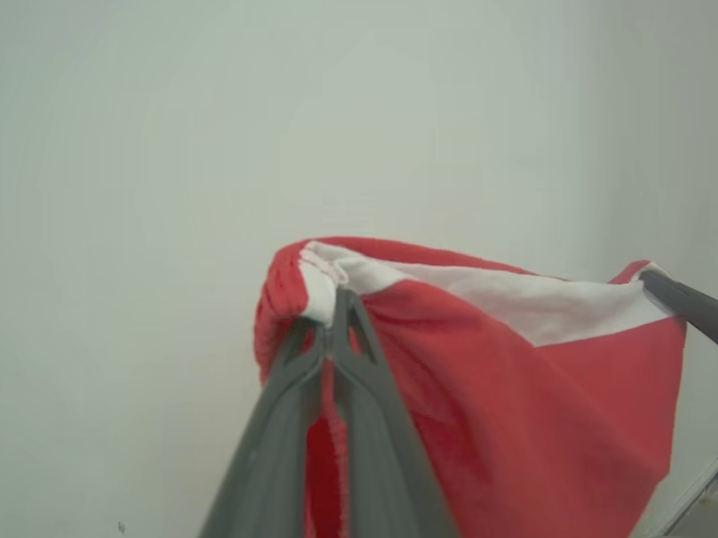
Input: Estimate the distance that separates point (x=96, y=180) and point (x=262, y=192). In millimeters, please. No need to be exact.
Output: 109
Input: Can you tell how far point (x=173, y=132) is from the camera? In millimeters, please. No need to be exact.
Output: 259
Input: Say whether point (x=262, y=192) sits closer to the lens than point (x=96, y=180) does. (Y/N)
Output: N
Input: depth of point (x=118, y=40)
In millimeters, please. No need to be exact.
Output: 253
